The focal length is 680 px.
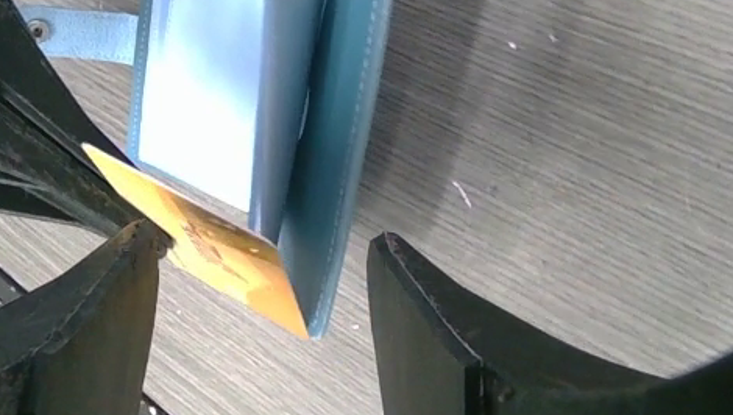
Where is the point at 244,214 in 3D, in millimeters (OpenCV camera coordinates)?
(-50, 3, 269)

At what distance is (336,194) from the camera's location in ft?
0.65

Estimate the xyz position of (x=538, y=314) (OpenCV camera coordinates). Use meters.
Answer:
(0.055, 0.034, 0.231)

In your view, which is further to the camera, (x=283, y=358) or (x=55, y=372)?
(x=283, y=358)

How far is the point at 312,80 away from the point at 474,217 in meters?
0.07

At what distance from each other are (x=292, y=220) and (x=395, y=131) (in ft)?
0.17

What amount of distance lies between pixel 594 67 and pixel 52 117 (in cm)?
15.2

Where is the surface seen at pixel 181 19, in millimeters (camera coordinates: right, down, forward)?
(-70, -71, 246)

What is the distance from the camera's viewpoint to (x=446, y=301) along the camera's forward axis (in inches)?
4.01

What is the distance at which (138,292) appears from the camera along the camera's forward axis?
0.12 metres

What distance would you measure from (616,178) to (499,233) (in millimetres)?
40

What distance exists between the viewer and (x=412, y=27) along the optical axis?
22.3cm

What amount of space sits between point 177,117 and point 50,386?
20.1cm

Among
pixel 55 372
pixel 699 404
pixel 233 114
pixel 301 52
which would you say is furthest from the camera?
pixel 233 114

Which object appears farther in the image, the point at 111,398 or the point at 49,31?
the point at 49,31

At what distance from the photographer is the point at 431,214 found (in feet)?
0.78

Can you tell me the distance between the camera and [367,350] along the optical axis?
0.27 m

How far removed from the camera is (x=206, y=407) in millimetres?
317

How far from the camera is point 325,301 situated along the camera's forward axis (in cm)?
20.9

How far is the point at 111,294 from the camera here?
10.0 cm

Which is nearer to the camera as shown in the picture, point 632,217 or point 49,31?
point 632,217

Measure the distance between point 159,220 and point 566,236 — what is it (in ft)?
0.41

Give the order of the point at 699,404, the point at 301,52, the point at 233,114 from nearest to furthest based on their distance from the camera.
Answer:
the point at 699,404 < the point at 301,52 < the point at 233,114
